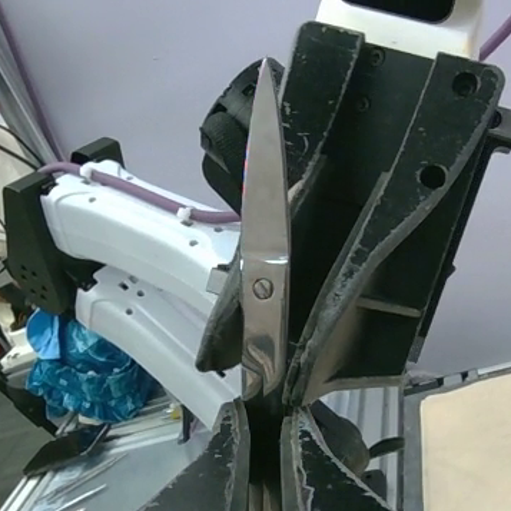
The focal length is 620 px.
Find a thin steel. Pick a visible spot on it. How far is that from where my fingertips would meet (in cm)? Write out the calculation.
Where the fingertips would meet: at (269, 414), depth ≈ 15.0 cm
Thin steel: at (264, 202), depth ≈ 13.1 cm
Ahead = object depth - fingertip depth = 13.1 - 15.0 = -1.9 cm
Right of the fingertips ≈ -0.1 cm
Down from the fingertips ≈ -4.7 cm
Total distance = √(ahead² + right² + down²) = √((-1.9)² + (-0.1)² + (-4.7)²) = 5.1 cm
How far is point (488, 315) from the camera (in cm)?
74.3
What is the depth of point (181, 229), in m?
0.39
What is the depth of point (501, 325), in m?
0.75
